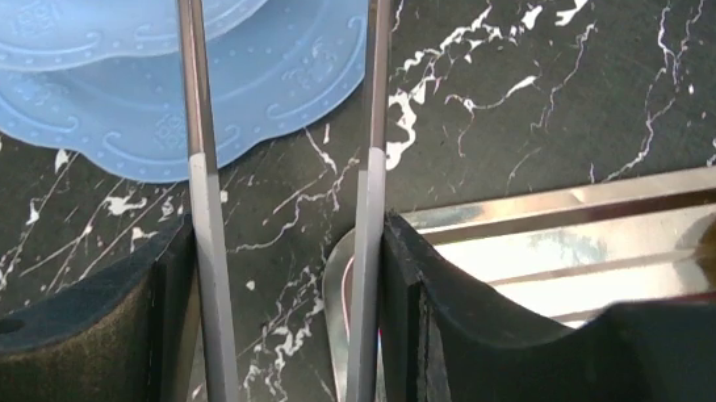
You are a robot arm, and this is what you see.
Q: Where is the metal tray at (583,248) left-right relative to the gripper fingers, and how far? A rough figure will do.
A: right 0.15 m
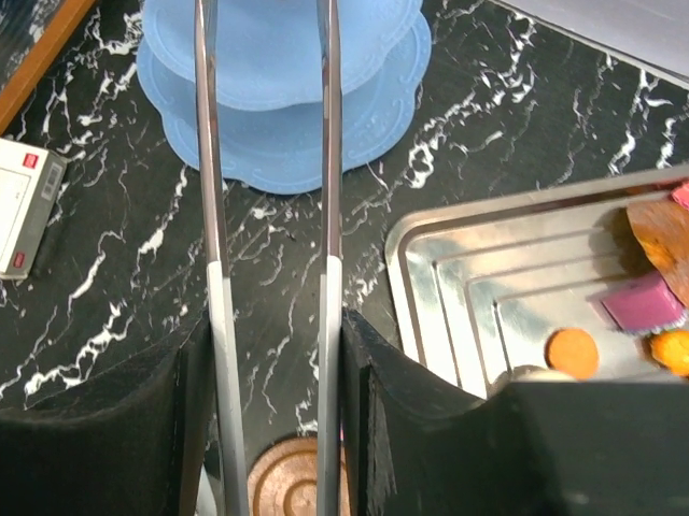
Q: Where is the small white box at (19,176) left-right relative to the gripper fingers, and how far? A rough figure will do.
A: left 0.23 m
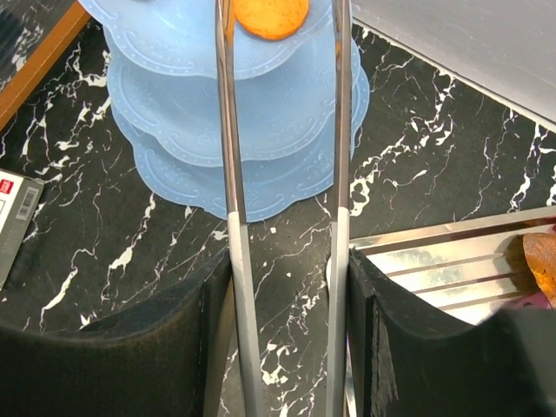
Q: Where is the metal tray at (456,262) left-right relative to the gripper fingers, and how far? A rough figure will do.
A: right 0.17 m
